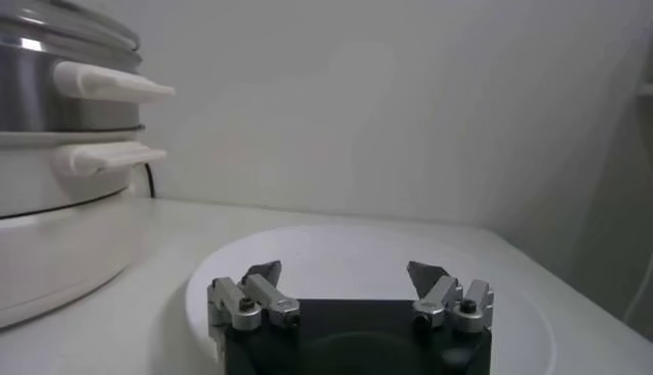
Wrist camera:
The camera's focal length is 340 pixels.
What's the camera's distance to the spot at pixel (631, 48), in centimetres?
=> About 53.4 centimetres from the camera.
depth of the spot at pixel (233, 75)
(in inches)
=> 22.5 inches from the camera.
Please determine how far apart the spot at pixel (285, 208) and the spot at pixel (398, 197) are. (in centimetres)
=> My estimate is 20.8 centimetres.
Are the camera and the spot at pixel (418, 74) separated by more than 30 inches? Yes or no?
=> No
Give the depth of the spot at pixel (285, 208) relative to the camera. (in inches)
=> The depth is 24.3 inches.
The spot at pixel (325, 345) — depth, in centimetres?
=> The spot at pixel (325, 345) sits about 12.5 centimetres away.
